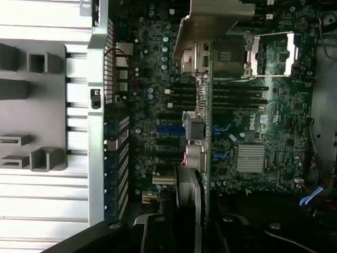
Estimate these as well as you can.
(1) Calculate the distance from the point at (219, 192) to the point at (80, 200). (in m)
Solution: Around 0.236 m
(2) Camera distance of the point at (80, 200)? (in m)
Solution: Around 0.459 m
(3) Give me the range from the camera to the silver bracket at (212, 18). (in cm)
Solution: Around 9.3 cm
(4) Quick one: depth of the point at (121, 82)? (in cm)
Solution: Around 39.8 cm
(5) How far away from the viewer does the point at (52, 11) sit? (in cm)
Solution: Around 41.8 cm
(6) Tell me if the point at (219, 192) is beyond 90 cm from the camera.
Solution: Nope
